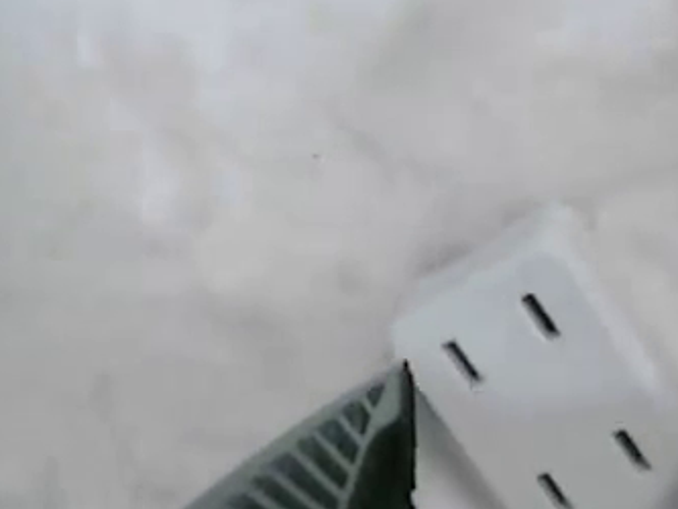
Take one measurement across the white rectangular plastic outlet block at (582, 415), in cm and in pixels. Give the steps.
Physical size: about 2.9 cm
Opposite edges: (482, 477), (659, 369)
Size in the image = sqrt((659 - 482)^2 + (477 - 369)^2) = 207 px
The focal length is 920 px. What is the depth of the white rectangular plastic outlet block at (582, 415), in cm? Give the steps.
Depth = focal length * physical size / size in the image = 920 * 2.9 / 207 = 12.9 cm
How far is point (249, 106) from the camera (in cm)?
12.2
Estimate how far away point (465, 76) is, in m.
0.118
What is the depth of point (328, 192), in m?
0.124
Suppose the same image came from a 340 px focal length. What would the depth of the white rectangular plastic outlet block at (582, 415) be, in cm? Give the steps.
Depth = focal length * physical size / size in the image = 340 * 2.9 / 207 = 4.8 cm
